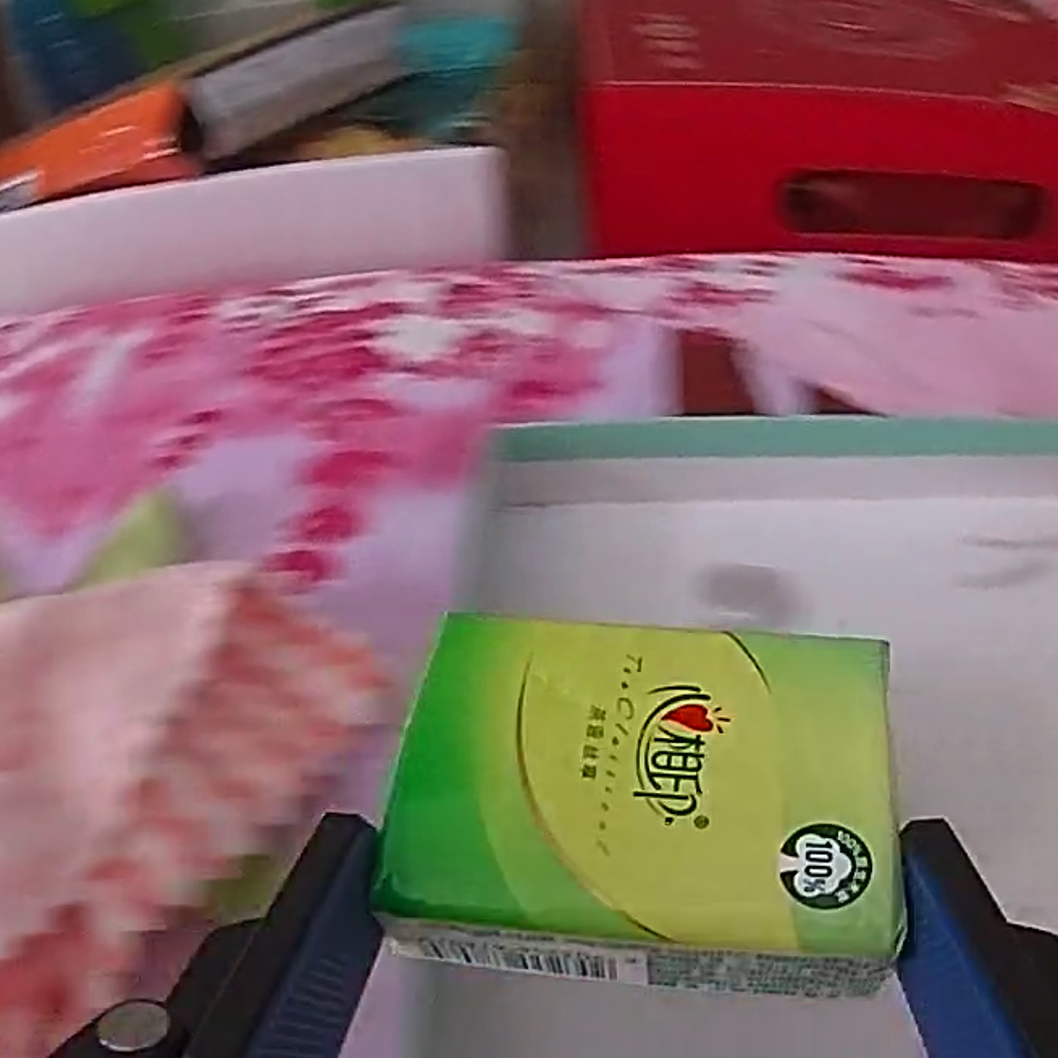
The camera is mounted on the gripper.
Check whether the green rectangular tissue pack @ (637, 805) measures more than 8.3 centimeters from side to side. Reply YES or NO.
NO

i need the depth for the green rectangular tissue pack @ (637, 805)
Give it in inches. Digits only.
4.5

